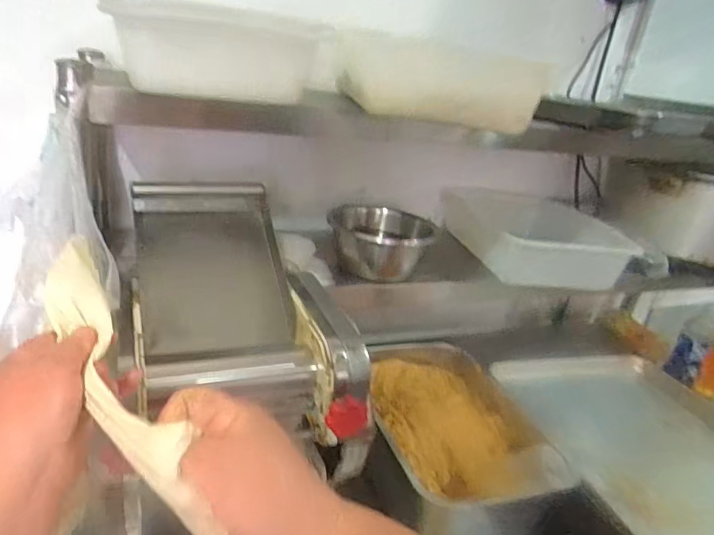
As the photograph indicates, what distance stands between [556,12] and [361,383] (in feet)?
3.07

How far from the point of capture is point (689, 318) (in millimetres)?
1142

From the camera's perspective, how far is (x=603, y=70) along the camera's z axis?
112.9 centimetres

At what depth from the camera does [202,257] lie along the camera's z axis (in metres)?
0.64

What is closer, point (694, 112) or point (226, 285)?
point (226, 285)

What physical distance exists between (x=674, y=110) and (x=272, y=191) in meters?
0.82

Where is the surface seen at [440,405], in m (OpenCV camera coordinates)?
(0.133, 0.226, 0.802)

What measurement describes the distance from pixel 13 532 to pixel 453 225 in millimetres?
1002

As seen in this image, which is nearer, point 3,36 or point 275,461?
point 275,461

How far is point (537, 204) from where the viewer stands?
4.068 ft

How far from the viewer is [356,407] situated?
1.604ft

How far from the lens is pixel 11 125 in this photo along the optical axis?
731 mm

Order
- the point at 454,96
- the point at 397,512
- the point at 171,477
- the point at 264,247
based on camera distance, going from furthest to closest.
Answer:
the point at 397,512 → the point at 264,247 → the point at 454,96 → the point at 171,477

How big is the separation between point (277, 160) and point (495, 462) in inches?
25.32

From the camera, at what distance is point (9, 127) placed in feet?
2.40

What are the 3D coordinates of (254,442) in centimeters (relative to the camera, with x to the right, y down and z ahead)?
(-5.4, 9.2, 24.8)

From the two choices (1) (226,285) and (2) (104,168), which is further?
(2) (104,168)

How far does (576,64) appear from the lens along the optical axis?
1.10 m

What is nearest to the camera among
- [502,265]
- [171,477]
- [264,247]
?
[171,477]

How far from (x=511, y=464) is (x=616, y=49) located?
3.026ft

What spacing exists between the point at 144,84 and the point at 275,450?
0.45 meters

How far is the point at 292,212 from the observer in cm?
97.9

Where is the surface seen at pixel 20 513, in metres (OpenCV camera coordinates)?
(-0.172, 0.126, 0.230)
